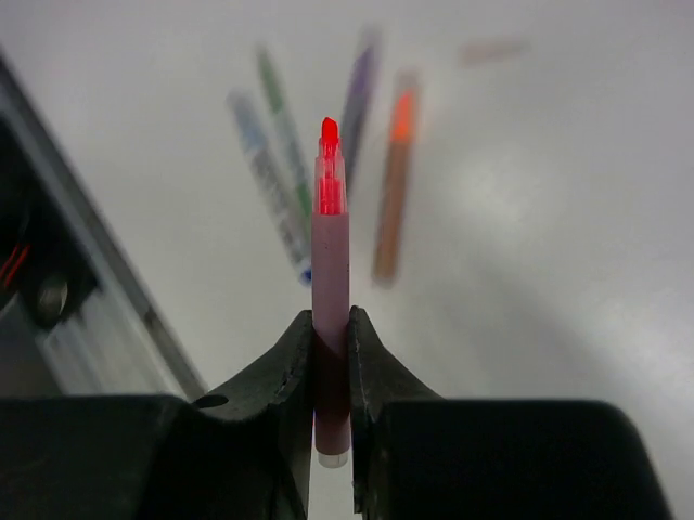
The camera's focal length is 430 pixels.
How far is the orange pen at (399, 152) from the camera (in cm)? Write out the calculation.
True span ≈ 11.5 cm
Endpoints: (383, 281), (409, 73)
Span in pixels = √((409 − 383)² + (281 − 73)²) = 210 px
Distance = focal length × true span / span in pixels = 430 × 11.5 / 210 = 23.5 cm
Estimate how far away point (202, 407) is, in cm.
7.0
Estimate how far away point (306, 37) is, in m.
0.259
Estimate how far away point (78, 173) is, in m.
0.327
